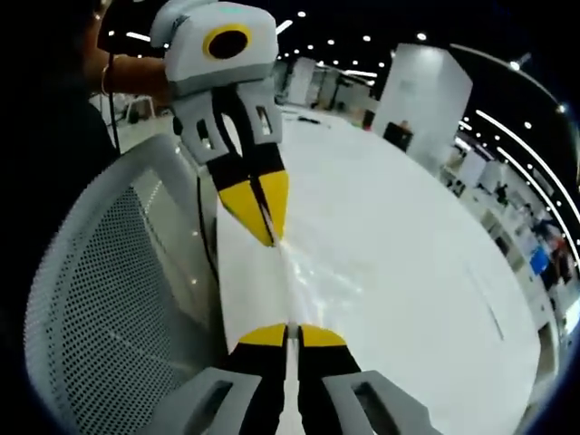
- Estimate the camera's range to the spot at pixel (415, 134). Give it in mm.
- 1976 mm
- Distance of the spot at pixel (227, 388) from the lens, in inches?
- 1.9 in
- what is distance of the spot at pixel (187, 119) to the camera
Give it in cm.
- 10.1 cm
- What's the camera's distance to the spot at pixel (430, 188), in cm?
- 71.7 cm
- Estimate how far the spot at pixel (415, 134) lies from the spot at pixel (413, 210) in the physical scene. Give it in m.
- 2.366 m
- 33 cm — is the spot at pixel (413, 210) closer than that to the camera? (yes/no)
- No
